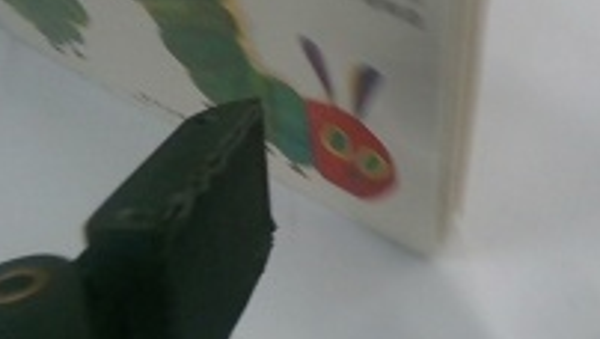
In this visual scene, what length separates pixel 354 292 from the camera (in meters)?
0.189

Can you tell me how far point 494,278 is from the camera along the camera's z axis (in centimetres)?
18.3

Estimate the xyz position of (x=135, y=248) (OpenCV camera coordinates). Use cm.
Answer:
(-1.6, 0.8, 7.2)

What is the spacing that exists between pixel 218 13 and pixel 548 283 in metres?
0.116

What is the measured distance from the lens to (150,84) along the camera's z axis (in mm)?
210

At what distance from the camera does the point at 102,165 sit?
225 millimetres

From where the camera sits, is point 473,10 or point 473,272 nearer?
point 473,10

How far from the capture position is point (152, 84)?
209 mm

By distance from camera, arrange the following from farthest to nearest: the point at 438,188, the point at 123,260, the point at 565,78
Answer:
the point at 565,78 → the point at 438,188 → the point at 123,260

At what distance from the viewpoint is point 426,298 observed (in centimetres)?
18.5

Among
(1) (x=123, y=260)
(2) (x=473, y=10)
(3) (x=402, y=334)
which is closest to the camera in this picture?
(1) (x=123, y=260)

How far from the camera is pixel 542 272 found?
0.595ft

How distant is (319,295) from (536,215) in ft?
0.224

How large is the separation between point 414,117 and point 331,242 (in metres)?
0.075

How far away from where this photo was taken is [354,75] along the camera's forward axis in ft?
0.434

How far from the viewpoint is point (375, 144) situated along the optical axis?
152 millimetres

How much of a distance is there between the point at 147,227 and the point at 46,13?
0.540ft

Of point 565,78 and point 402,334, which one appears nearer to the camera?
point 402,334

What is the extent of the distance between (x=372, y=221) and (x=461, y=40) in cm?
9.4

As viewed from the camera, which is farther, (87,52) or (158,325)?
(87,52)

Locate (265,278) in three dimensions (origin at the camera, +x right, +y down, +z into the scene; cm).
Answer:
(-0.9, 3.1, 19.6)

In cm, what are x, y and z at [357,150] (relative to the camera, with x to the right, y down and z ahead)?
(1.5, -0.5, 16.0)

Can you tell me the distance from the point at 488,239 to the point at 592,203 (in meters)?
0.035
